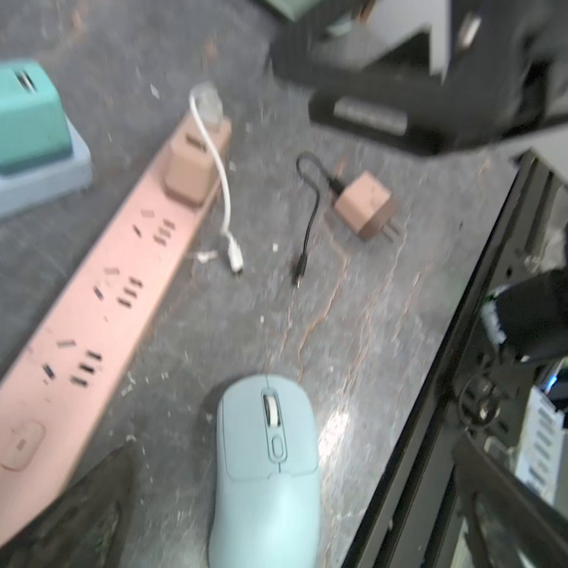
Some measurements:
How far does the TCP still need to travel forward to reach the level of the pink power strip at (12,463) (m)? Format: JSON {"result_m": 0.03}
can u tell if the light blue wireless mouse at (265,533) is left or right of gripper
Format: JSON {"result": "left"}
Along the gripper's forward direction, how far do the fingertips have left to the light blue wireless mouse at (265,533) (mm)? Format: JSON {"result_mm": 31}
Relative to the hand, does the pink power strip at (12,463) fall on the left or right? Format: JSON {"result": "left"}
